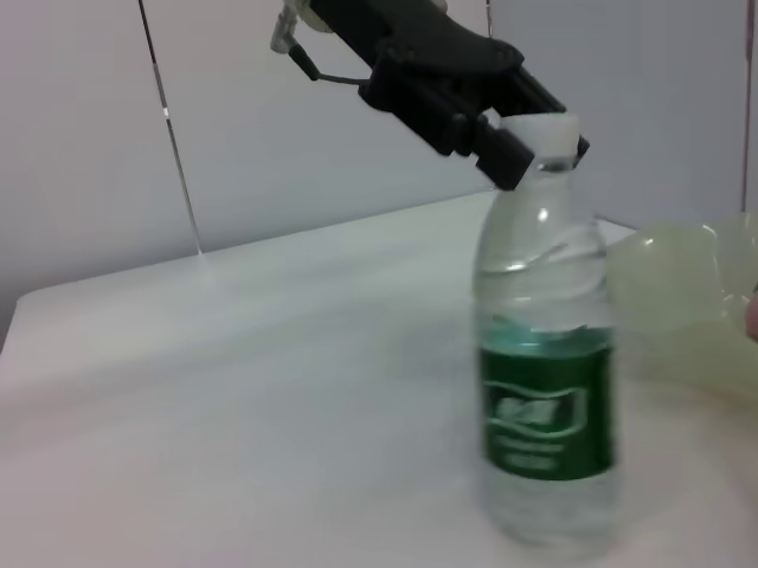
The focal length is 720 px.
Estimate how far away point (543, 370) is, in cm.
29.5
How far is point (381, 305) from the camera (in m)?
0.624
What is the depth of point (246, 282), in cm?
72.9
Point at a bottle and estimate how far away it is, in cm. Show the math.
Pixel: (543, 314)
Edges: (534, 115), (554, 544)
Span in pixels = √((554 − 534)² + (544 − 115)²) = 429 px
Actual span ≈ 19.1 cm
Depth = focal length × actual span / span in pixels = 720 × 19.1 / 429 = 32.1 cm
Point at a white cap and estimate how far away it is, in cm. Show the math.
Pixel: (548, 135)
Edges: (514, 135), (579, 135)
Span in pixels = 579 − 514 = 65 px
Actual span ≈ 2.8 cm
Depth = focal length × actual span / span in pixels = 720 × 2.8 / 65 = 31.0 cm
